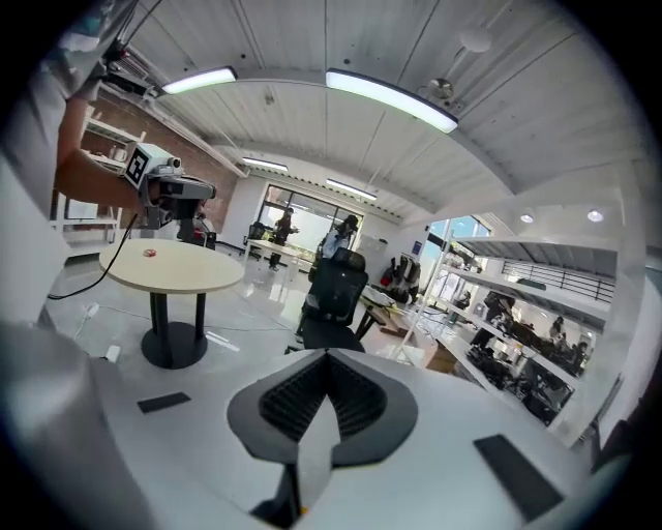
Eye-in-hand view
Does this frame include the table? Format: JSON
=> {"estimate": true}
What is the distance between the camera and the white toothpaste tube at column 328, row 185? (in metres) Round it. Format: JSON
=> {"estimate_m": null}
